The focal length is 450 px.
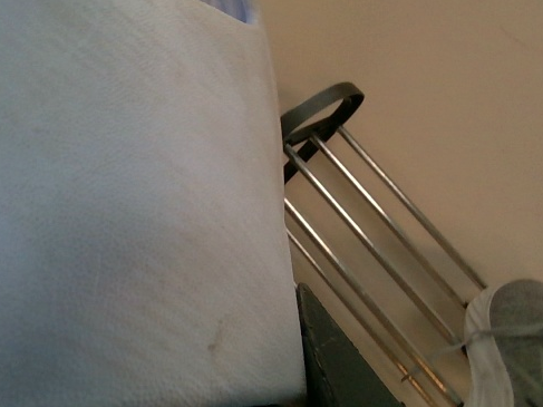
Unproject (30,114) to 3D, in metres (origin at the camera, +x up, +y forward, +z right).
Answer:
(0.012, 0.060, -0.034)

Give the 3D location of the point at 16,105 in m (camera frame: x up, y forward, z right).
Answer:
(0.014, 0.059, -0.035)

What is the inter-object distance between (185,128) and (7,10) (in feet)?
0.10

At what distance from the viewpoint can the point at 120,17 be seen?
0.220 ft

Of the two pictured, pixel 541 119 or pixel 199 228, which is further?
pixel 541 119

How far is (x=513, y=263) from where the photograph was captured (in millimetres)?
409

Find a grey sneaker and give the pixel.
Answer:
(536, 371)

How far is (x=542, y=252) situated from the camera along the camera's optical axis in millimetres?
400

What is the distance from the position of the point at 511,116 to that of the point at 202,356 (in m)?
0.39

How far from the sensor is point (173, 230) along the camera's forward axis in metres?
0.06

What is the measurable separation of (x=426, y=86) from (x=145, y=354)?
0.40 m

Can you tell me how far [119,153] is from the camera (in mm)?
62

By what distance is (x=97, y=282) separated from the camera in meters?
0.06

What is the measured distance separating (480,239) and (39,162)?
423mm

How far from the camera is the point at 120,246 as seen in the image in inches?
2.34

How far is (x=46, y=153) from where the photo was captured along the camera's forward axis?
0.195 feet

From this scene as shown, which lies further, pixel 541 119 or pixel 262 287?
pixel 541 119
